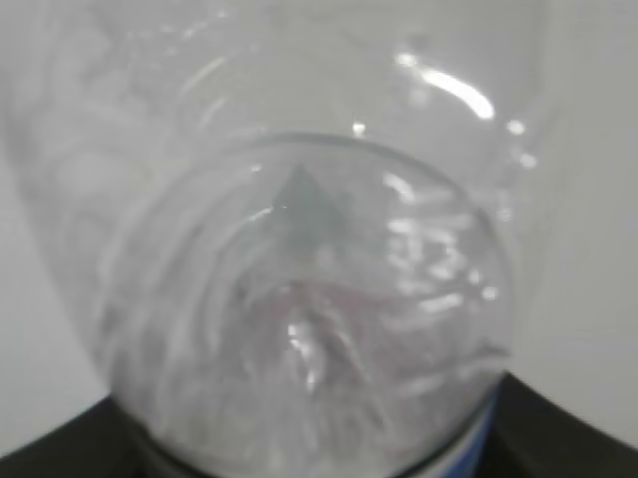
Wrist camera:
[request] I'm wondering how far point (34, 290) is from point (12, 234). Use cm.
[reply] 3.7
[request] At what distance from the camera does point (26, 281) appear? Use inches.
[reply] 11.0
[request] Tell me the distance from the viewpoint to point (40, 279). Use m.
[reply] 0.282
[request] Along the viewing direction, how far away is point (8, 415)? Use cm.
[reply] 23.0
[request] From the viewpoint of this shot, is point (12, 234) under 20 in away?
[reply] yes
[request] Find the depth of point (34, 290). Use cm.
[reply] 27.8
